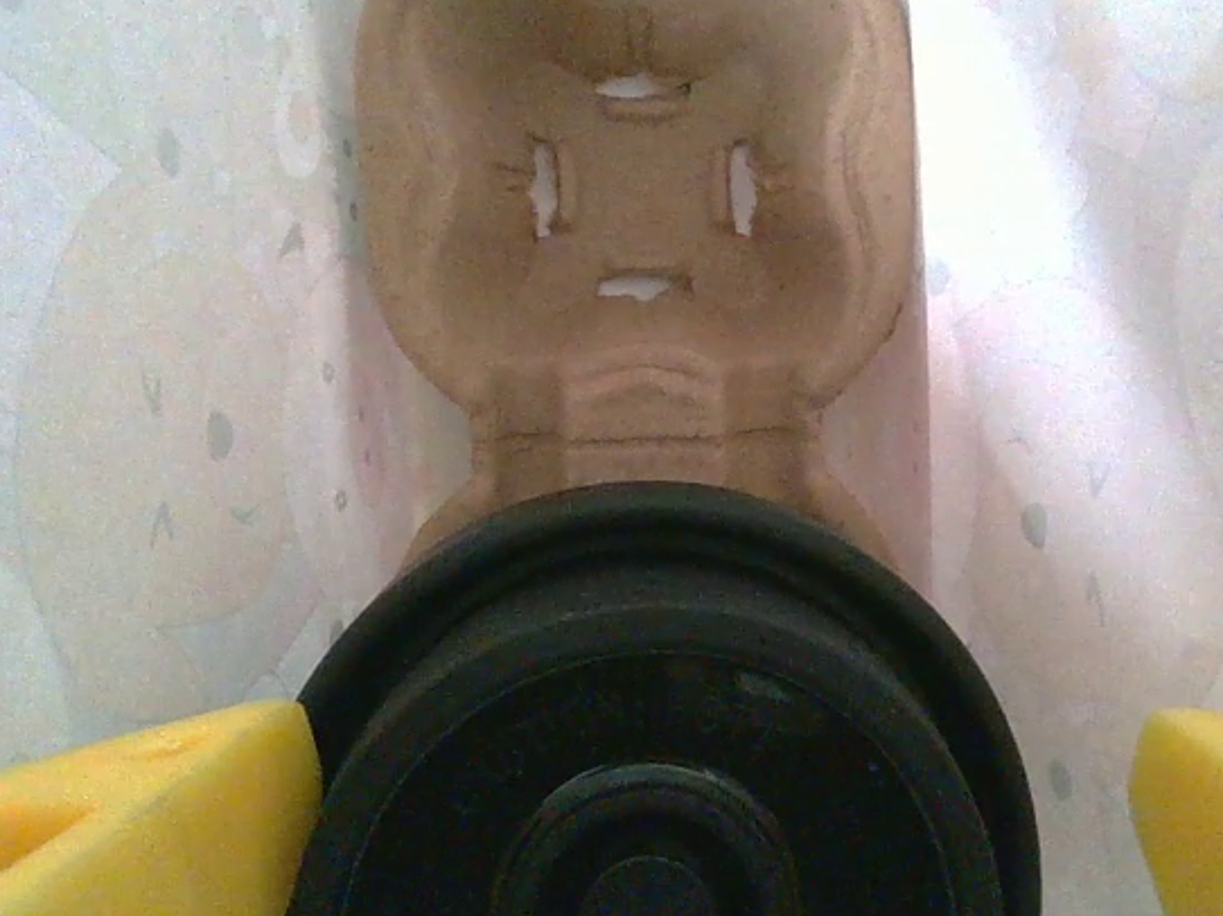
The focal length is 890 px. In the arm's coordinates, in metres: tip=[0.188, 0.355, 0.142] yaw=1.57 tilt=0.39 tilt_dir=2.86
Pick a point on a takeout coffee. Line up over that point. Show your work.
Takeout coffee: pixel (653, 741)
Where the gripper would land: (723, 746)
Offset right in the image ≈ -0.008 m
Offset up in the image ≈ 0.000 m
Image right, in the arm's axes = (cos(yaw), sin(yaw)) = (cos(1.57), sin(1.57)) = (0.001, 1.000)
Image up, in the arm's axes = (-sin(yaw), cos(yaw)) = (-1.000, 0.001)
Move = offset right * image right + offset up * image up = -0.008 * (0.001, 1.000) + 0.000 * (-1.000, 0.001) = (0.000, -0.008) m
Target = tip + move = (0.188, 0.355) + (0.000, -0.008) = (0.188, 0.347) m
Distance to move = sqrt(0.000^2 + (-0.008)^2) = 0.008 m
Lined up before the move (within 0.02 m)? 0.008 < 0.02, so yes
